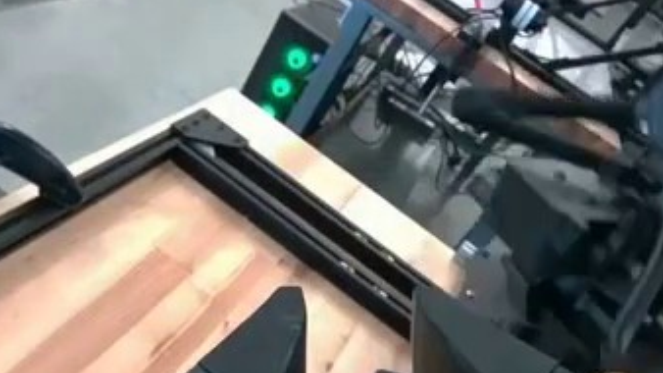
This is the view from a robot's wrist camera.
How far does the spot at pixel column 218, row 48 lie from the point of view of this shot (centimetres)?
Somewhere near 284.5 cm.
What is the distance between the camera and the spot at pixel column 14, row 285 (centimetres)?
It's about 41.4 cm away.
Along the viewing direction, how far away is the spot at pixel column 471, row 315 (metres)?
Roughly 0.092 m from the viewpoint.
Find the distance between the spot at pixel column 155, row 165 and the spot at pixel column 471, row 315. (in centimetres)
Just about 52.5 cm.
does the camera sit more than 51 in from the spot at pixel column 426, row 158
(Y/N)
Y.
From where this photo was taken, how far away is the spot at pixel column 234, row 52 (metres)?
Somewhere near 2.906 m.
